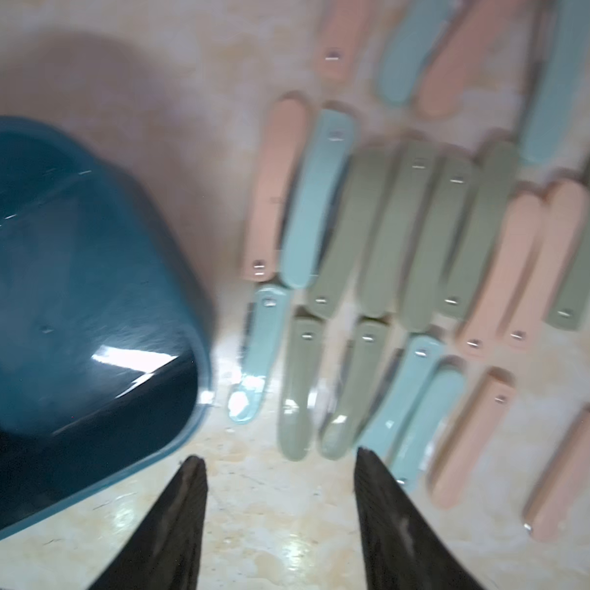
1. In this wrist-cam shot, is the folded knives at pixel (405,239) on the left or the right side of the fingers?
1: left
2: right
2: right
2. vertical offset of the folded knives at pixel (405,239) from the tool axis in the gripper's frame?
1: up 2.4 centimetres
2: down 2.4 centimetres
1: up 2.4 centimetres
